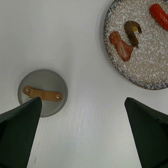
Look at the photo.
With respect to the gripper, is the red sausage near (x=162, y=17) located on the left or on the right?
right

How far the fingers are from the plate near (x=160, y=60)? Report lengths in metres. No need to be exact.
0.33 m

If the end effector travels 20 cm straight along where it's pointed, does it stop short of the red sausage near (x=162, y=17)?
yes

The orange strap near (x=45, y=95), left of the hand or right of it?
left

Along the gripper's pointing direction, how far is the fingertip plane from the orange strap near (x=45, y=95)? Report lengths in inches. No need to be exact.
4 in

